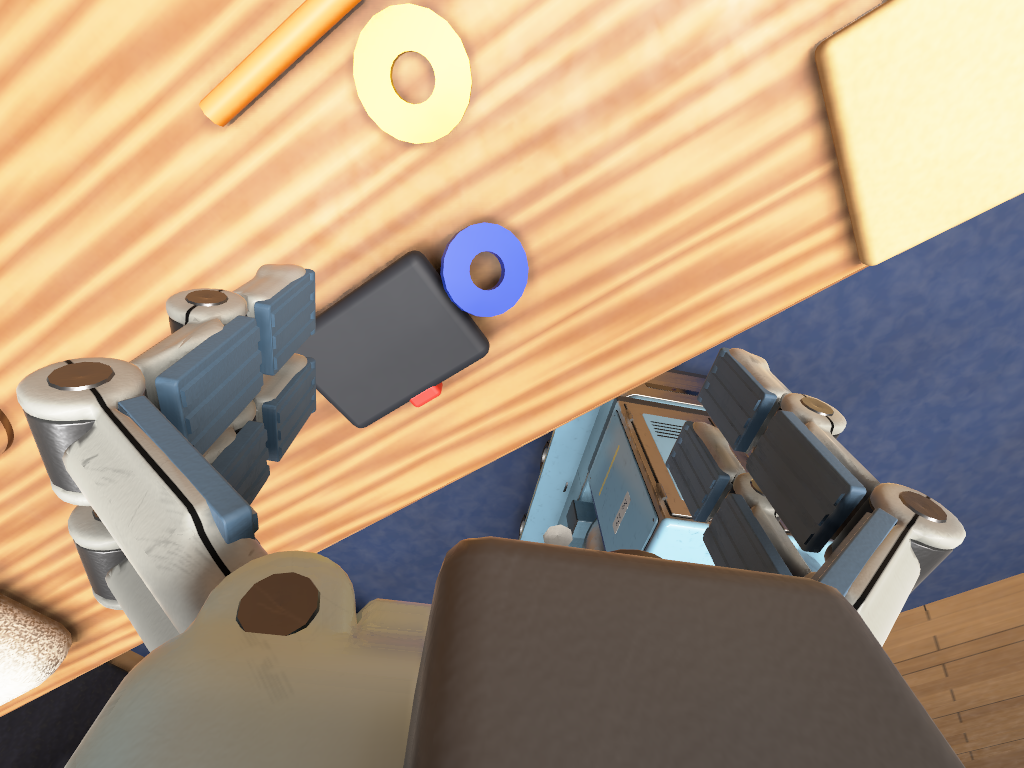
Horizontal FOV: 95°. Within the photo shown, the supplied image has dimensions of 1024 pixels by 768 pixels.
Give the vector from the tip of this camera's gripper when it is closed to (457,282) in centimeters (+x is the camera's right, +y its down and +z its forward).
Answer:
(-3.6, -6.5, 16.1)

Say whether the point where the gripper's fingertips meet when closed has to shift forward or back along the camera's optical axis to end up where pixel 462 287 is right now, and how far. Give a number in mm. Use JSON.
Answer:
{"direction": "forward", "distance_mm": 163}

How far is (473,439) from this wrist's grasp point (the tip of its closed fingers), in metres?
0.27

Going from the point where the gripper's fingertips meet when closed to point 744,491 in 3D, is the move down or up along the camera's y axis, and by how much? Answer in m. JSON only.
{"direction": "down", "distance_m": 0.032}

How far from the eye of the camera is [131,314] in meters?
0.35

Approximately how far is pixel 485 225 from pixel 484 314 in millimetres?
58

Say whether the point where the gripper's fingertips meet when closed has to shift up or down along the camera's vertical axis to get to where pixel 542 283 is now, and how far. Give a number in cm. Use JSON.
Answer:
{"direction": "up", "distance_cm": 7.1}

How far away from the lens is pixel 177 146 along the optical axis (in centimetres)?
29.4

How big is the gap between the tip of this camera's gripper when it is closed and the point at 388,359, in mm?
211

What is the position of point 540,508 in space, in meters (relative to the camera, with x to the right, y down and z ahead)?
(0.077, 0.338, 1.284)

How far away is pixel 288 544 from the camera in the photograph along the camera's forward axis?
48.2cm

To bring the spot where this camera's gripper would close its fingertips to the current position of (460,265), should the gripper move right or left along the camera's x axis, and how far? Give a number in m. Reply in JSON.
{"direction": "left", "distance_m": 0.034}

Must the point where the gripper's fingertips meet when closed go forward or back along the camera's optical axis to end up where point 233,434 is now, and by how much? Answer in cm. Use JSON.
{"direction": "back", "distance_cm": 4.1}

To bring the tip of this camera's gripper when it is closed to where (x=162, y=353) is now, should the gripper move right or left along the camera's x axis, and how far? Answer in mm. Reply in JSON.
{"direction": "left", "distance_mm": 62}

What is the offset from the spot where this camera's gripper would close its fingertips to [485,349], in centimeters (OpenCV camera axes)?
(-1.9, -2.3, 19.1)

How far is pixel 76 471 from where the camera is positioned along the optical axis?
6.8 cm

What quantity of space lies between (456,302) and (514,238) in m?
0.06

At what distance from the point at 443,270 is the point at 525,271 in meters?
0.06

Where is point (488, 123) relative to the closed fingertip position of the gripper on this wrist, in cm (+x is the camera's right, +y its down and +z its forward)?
(-1.4, -15.8, 14.1)

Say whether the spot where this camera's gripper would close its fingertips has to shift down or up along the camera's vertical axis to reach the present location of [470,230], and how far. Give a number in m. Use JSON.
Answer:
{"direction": "up", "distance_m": 0.098}
